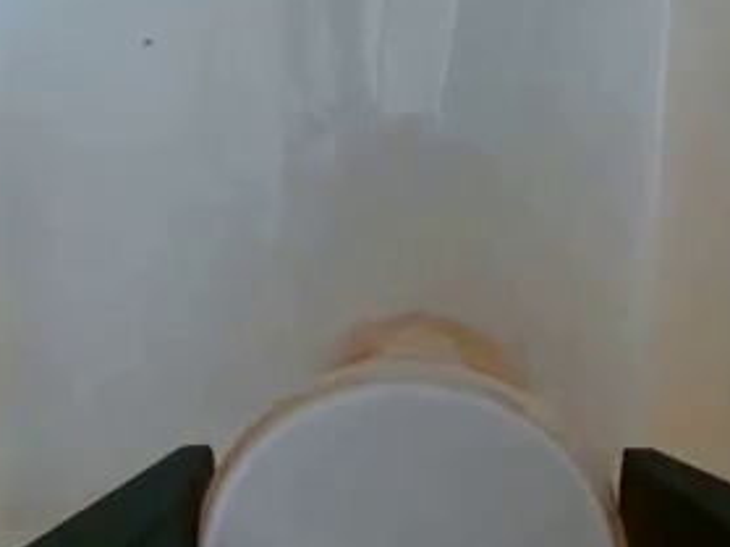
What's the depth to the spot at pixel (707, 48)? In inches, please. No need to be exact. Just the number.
6
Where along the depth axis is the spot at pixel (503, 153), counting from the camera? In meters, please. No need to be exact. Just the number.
0.15
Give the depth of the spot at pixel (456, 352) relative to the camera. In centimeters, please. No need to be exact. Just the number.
15
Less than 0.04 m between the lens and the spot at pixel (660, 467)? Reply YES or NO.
NO
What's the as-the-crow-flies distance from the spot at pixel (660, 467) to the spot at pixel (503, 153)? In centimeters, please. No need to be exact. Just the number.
7
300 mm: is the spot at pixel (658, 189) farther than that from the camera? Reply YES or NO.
NO
